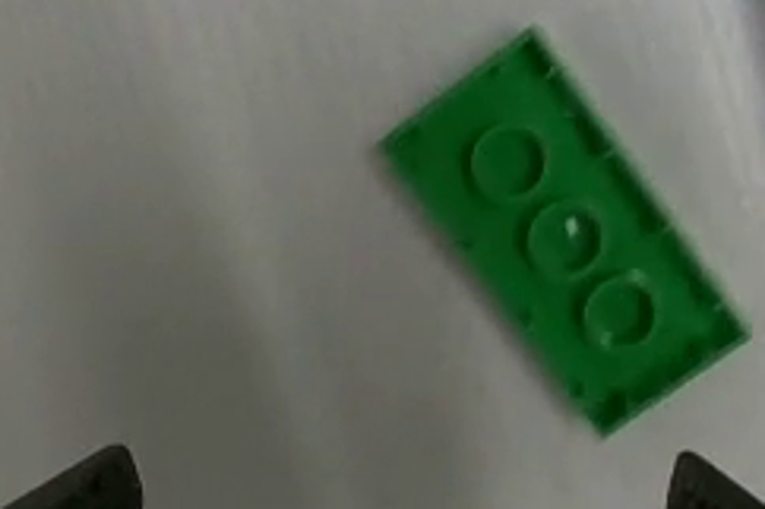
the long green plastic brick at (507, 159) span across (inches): 1.2
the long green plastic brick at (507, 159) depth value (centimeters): 20.6
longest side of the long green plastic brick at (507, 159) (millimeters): 63
